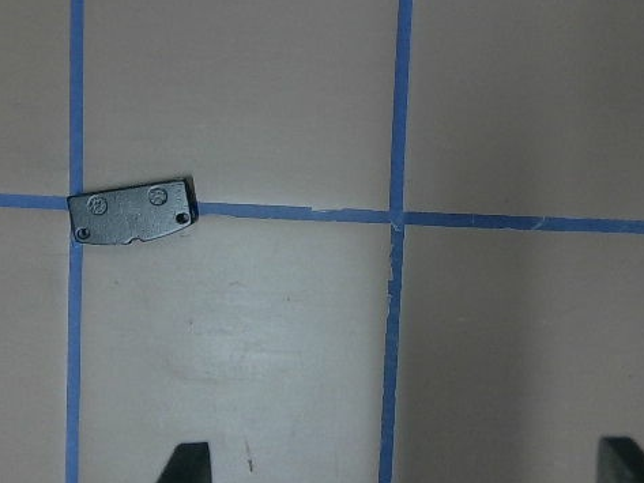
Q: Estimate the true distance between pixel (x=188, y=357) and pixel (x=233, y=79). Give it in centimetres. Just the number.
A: 21.0
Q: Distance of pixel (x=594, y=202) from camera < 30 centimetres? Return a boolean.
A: False
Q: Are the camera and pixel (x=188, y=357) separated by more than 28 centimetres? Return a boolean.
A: True
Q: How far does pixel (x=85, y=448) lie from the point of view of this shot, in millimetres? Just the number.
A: 499
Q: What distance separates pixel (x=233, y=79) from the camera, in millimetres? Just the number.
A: 462
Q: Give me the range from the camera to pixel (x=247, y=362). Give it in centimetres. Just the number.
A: 48.2
